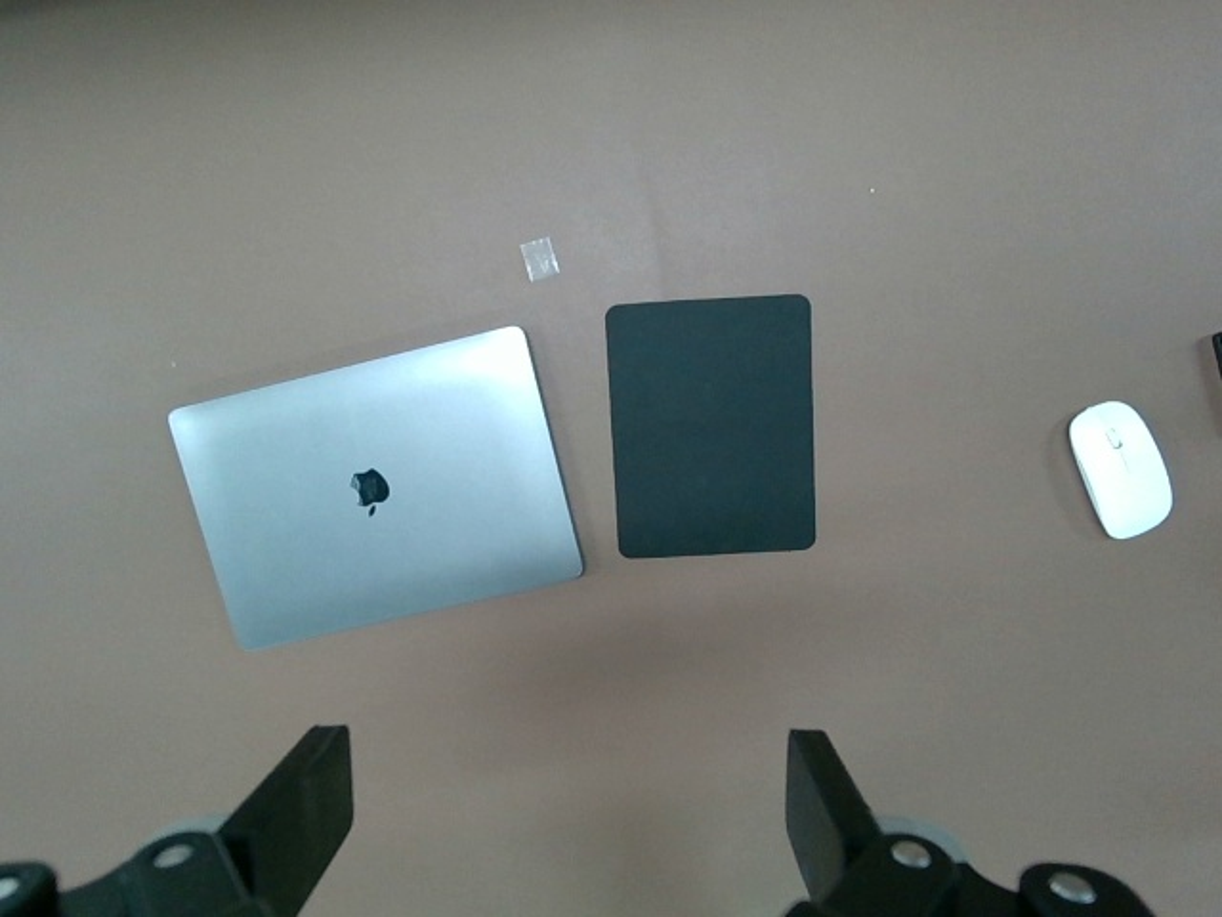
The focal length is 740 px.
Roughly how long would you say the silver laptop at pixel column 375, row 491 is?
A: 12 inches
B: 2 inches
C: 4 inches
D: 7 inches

A

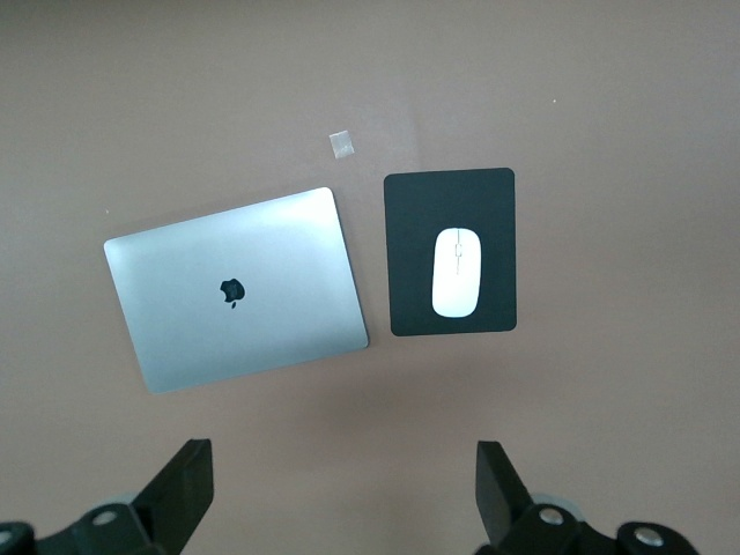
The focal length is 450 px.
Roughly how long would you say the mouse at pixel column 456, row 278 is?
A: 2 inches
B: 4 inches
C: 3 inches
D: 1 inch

B

